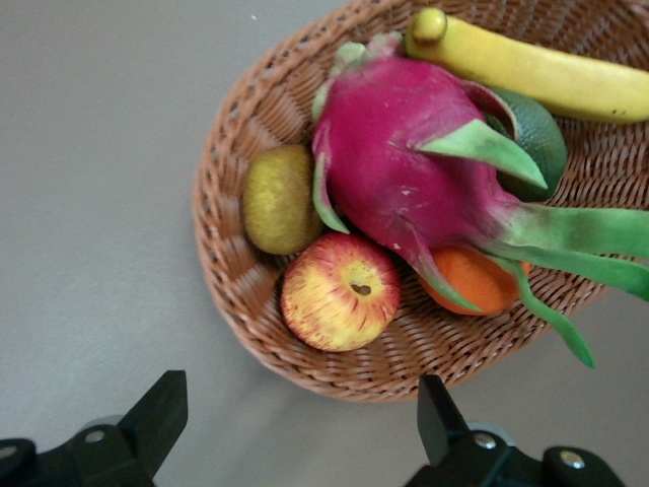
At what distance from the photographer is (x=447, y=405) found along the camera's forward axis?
12.5cm

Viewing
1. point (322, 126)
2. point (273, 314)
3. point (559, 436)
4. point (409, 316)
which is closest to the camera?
point (322, 126)

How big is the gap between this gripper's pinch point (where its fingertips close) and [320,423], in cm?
17.0

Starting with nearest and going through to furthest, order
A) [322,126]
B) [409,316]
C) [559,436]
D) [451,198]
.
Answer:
[451,198]
[322,126]
[409,316]
[559,436]

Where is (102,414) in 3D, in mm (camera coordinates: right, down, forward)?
(-168, 124, 290)

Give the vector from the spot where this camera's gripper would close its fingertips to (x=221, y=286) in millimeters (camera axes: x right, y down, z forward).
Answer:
(-52, -40, 66)

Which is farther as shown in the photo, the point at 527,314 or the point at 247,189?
the point at 527,314

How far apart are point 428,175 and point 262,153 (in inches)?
3.93

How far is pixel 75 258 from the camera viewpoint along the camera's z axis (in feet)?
0.916

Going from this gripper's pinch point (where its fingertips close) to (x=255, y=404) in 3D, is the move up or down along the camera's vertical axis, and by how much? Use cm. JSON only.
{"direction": "down", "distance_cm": 6.0}

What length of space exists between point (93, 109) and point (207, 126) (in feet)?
0.256

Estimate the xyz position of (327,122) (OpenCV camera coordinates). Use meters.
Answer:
(0.000, -0.071, 0.222)

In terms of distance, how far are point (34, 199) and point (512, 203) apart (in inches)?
12.25

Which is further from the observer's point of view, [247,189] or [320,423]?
[320,423]

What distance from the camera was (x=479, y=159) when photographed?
17.8cm

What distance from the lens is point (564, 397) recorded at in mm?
343

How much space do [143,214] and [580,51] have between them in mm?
344

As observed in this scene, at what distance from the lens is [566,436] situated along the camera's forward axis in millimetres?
346

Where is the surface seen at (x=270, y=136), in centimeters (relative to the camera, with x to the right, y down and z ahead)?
(-3.8, -7.3, 25.9)

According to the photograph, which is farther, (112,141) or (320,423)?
(320,423)

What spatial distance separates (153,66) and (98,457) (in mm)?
265

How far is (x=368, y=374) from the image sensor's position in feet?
0.853

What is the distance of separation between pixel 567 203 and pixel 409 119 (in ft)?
0.638

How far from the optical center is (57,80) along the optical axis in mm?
269

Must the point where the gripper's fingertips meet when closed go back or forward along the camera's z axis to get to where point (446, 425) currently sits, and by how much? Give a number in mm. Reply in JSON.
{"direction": "back", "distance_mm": 48}

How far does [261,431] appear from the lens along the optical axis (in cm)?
30.8

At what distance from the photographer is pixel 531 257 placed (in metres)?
0.208
